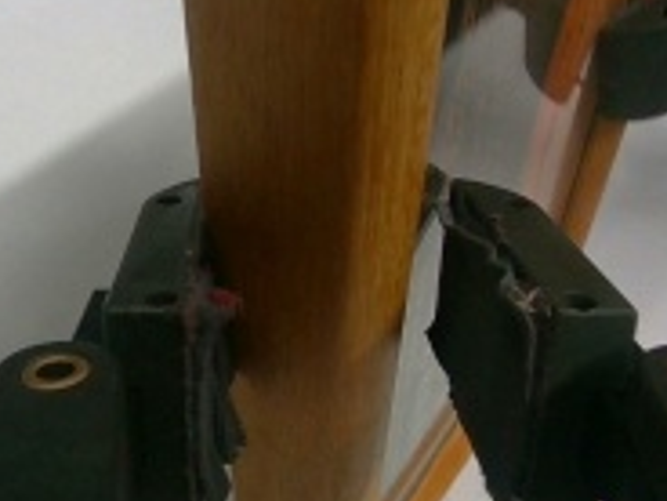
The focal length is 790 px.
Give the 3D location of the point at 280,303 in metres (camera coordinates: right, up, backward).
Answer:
(-0.006, -0.006, -0.088)

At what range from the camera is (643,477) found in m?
0.071

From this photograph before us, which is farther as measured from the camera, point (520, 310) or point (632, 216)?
point (632, 216)

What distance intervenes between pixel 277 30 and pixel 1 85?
0.188 meters

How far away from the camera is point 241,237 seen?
0.086 meters

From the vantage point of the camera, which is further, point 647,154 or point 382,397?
point 647,154

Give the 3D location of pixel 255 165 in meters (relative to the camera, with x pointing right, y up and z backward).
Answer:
(-0.008, 0.009, -0.079)

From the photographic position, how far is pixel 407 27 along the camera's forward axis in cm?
6.6

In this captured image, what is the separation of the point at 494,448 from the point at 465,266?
0.065 ft

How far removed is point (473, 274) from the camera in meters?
0.089

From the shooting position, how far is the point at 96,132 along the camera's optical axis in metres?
0.229

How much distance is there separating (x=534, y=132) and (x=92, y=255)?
0.383 feet

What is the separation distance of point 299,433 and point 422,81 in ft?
0.160

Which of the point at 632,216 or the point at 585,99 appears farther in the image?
the point at 632,216

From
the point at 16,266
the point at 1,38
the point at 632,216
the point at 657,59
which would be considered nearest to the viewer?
the point at 657,59

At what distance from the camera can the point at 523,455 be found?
7.9 cm

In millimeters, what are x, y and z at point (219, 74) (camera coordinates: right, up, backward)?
(-11, 17, -75)

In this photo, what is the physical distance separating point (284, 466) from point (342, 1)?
66 mm

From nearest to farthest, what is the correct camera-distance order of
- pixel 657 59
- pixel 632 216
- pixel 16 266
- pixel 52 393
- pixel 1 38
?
pixel 52 393, pixel 657 59, pixel 16 266, pixel 1 38, pixel 632 216

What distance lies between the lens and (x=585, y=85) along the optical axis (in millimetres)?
163

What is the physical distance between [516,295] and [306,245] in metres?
0.021

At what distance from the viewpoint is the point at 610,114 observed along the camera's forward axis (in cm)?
16.8

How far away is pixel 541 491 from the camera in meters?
0.081
